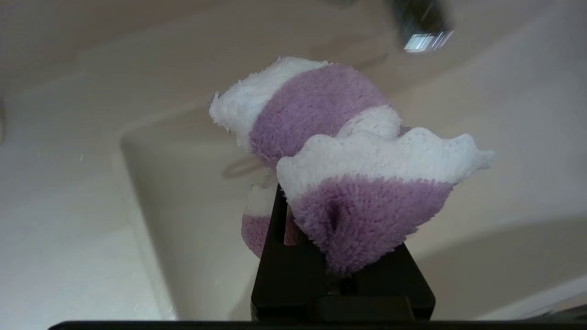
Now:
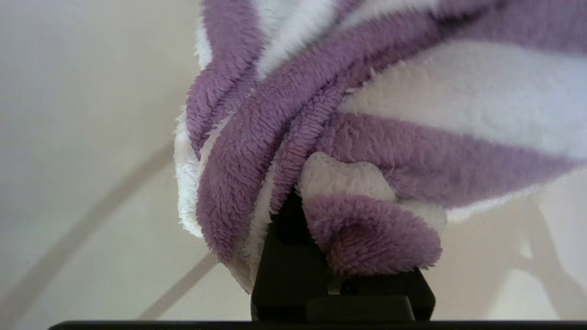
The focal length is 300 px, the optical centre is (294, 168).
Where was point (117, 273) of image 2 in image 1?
[192, 229]
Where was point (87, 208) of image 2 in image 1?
[184, 206]
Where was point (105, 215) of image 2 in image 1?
[188, 209]
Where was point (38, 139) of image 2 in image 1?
[172, 184]
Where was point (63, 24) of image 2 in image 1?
[177, 153]
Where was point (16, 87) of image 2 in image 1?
[168, 170]
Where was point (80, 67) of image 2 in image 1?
[181, 165]
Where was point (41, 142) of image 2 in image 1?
[173, 185]
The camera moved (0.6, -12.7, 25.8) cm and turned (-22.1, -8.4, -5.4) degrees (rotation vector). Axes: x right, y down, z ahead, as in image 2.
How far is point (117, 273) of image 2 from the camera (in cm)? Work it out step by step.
Same point in image 1: (192, 229)
Lens distortion: small
Without the rotation = (192, 229) rotated by (22.1, 8.4, 5.4) degrees = (240, 104)
Shift in y = 104 − 273 = -169 px
Pixels from centre = 104 − 168 = -64 px
Depth = (focal length × move down − pixels from centre × move ahead) ÷ shift = (300 × (-12.7) − (-64) × 25.8) ÷ (-169) = (-3810 − (-1651.2)) ÷ (-169) = -2158.8 ÷ (-169) = 12.8 cm
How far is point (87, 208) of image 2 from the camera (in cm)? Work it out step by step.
Same point in image 1: (184, 206)
Lens distortion: small
Without the rotation = (184, 206) rotated by (22.1, 8.4, 5.4) degrees = (232, 81)
Shift in x = 232 − 87 = 145 px
Pixels from centre = 232 − 294 = -62 px
Depth = (focal length × move right − pixels from centre × move ahead) ÷ shift = (300 × 0.6 − (-62) × 25.8) ÷ 145 = (180 − (-1599.6)) ÷ 145 = 1779.6 ÷ 145 = 12.3 cm
